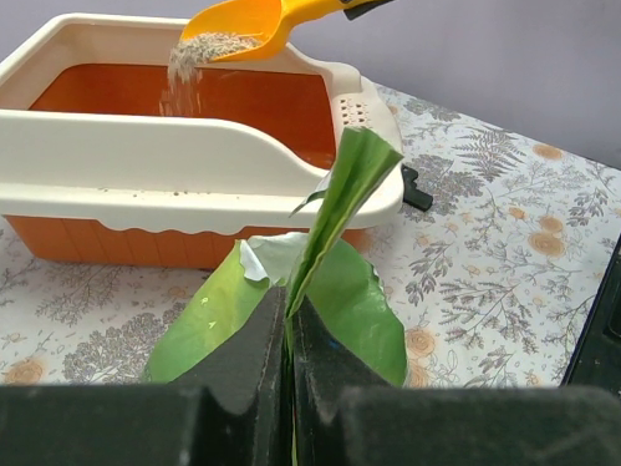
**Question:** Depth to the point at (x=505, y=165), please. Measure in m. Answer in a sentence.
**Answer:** From the viewpoint of this photo, the point at (x=505, y=165) is 0.675 m away.

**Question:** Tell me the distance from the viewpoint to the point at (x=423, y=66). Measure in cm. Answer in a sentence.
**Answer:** The point at (x=423, y=66) appears at a camera distance of 83.3 cm.

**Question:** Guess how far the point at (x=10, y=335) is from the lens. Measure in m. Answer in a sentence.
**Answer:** The point at (x=10, y=335) has a depth from the camera of 0.406 m.

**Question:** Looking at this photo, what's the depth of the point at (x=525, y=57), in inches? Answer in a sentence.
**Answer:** The camera is separated from the point at (x=525, y=57) by 28.9 in.

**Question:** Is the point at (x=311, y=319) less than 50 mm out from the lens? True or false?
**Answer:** false

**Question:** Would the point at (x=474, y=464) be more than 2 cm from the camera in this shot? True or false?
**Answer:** true

